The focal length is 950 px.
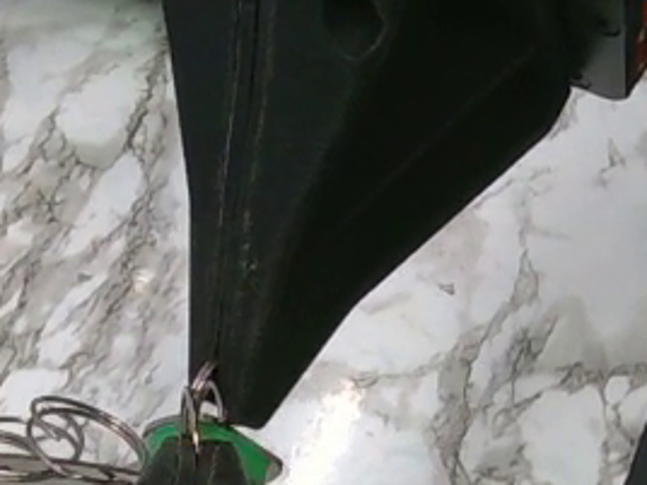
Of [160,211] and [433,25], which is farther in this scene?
[160,211]

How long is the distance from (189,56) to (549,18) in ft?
0.17

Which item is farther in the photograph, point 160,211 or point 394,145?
point 160,211

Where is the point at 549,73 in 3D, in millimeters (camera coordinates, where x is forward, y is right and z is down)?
(158, 36, -27)

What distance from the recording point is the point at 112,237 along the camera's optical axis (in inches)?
19.30

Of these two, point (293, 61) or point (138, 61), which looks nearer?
point (293, 61)

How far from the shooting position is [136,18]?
596mm

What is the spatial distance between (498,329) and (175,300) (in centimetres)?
15.9

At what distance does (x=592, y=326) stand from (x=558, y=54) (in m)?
0.34

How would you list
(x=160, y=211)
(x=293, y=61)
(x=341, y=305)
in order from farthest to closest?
1. (x=160, y=211)
2. (x=341, y=305)
3. (x=293, y=61)

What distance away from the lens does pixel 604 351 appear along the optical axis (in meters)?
0.46

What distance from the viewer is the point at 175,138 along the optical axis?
1.755ft

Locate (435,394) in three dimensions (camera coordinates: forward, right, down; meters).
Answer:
(0.443, 0.052, 0.071)

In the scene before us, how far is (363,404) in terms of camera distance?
437 millimetres

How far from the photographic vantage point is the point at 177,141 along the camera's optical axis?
1.751 ft

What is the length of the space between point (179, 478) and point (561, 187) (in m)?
0.43

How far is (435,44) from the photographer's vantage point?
0.14 m

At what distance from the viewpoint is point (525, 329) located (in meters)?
0.47

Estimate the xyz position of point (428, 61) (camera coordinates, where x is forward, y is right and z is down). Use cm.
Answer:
(14.5, 1.5, -2.6)

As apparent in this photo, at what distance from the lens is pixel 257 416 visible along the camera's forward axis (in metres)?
0.16

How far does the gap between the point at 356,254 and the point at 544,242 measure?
1.175ft

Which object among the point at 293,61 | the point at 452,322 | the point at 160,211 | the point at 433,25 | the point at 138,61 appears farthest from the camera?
the point at 138,61

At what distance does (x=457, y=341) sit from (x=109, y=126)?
0.23 m
